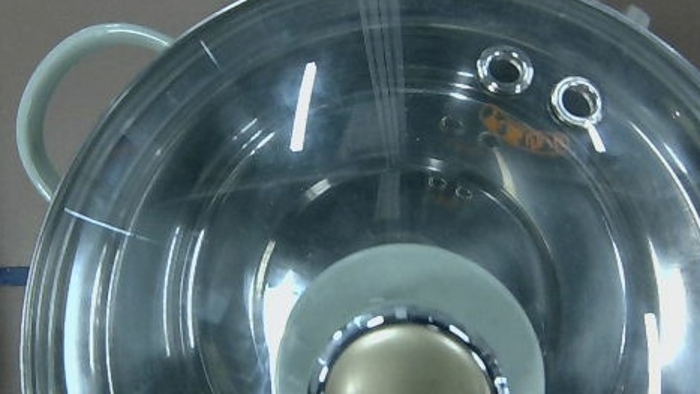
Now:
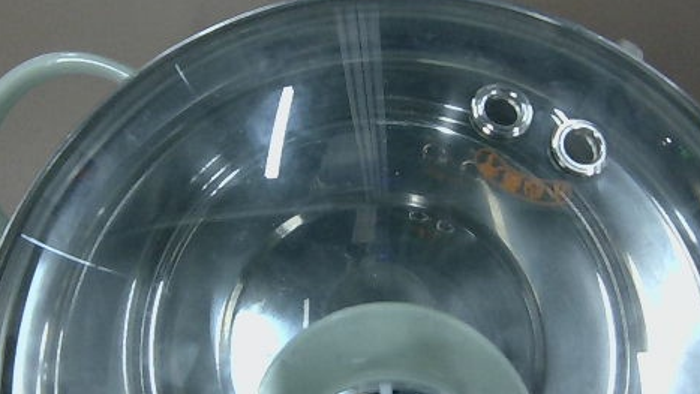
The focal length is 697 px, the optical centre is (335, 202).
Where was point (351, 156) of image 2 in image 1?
[372, 123]
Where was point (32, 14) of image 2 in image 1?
out of view
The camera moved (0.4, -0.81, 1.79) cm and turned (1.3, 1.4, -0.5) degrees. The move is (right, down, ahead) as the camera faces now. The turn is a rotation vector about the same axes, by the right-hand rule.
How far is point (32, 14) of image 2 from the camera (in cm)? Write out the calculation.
Match in image 1: out of view, so can't triangulate
Estimated depth ≈ 34.3 cm
